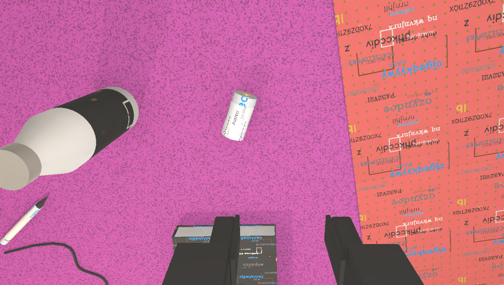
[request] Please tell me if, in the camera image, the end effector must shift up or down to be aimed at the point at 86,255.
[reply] Needs to go down.
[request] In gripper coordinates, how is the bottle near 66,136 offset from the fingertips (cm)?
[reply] 16.1 cm left, 1.0 cm up and 10.1 cm forward to get there.
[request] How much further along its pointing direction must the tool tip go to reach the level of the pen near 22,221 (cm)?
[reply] The pen near 22,221: 22.2 cm.
